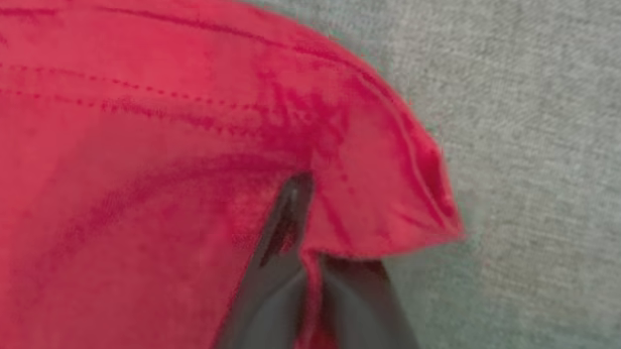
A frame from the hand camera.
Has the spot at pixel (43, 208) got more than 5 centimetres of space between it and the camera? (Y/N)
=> Y
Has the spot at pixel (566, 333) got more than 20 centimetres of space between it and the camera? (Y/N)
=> N
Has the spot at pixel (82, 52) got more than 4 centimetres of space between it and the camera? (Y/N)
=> Y
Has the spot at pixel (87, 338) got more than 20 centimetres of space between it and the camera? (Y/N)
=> N
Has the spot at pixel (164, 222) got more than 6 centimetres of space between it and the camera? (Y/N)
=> Y
